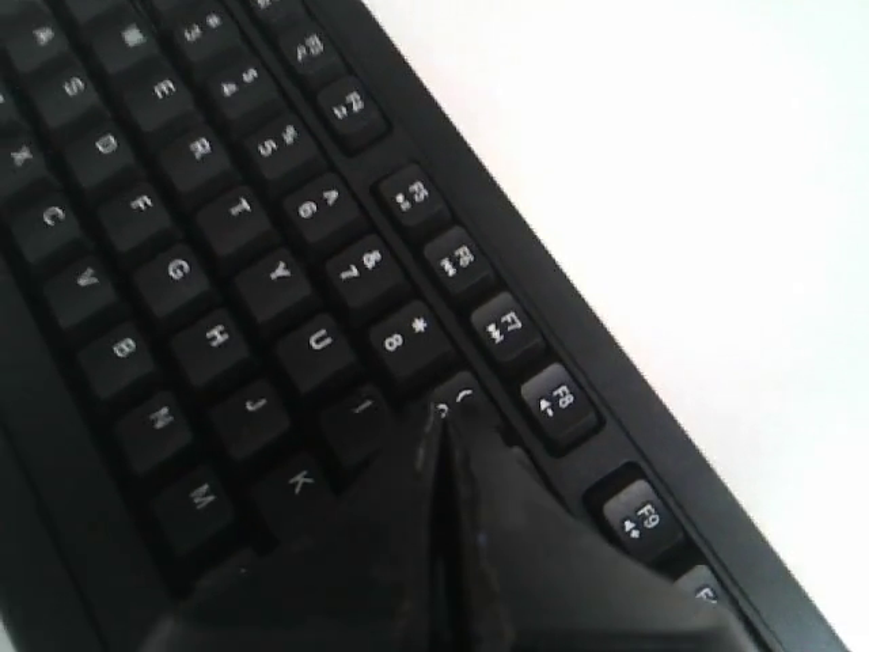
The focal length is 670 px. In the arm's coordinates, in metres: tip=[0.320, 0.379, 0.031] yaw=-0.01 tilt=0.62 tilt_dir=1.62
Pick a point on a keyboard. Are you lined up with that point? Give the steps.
Keyboard: at (264, 257)
Spot straight below the gripper: (443, 486)
Gap right in the image: about -0.042 m
Gap up in the image: about 0.051 m
Image right, in the arm's axes = (cos(yaw), sin(yaw)) = (cos(-0.01), sin(-0.01)) = (1.000, -0.010)
Image up, in the arm's axes = (-sin(yaw), cos(yaw)) = (0.010, 1.000)
Move = gap right * image right + gap up * image up = -0.042 * (1.000, -0.010) + 0.051 * (0.010, 1.000) = (-0.041, 0.051) m
Goal = tip + move = (0.320, 0.379) + (-0.041, 0.051) = (0.279, 0.430) m
Length of the move = sqrt((-0.041)^2 + 0.051^2) = 0.065 m
Lined up (within 0.02 m)? 0.065 >= 0.02, so no
